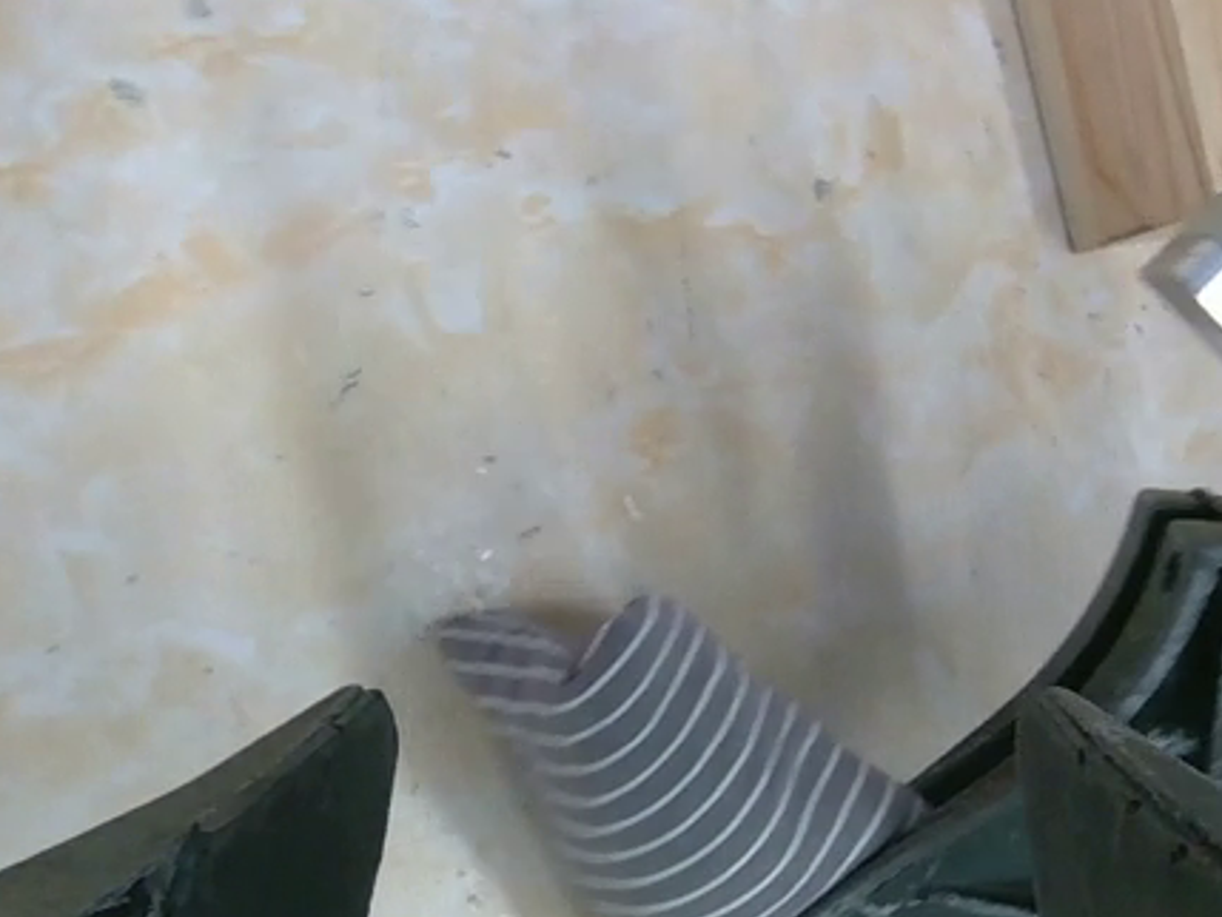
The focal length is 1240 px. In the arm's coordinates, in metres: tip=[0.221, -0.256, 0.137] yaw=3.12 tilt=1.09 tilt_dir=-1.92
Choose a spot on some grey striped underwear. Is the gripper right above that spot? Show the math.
Grey striped underwear: at (710, 810)
Where the gripper would land: (389, 719)
Gap right in the picture ≈ 0.046 m
Gap up in the picture ≈ -0.017 m
Picture right, in the arm's axes = (cos(yaw), sin(yaw)) = (cos(3.12), sin(3.12)) = (-1.000, 0.022)
Picture up, in the arm's axes = (-sin(yaw), cos(yaw)) = (-0.022, -1.000)
Move = gap right × picture right + gap up × picture up = 0.046 × (-1.000, 0.022) + (-0.017) × (-0.022, -1.000) = (-0.046, 0.018) m
Target = tip + move = (0.221, -0.256) + (-0.046, 0.018) = (0.175, -0.238) m
Length of the move = √((-0.046)² + 0.018²) = 0.049 m
Lined up (within 0.02 m)? 0.049 ≥ 0.02, so no
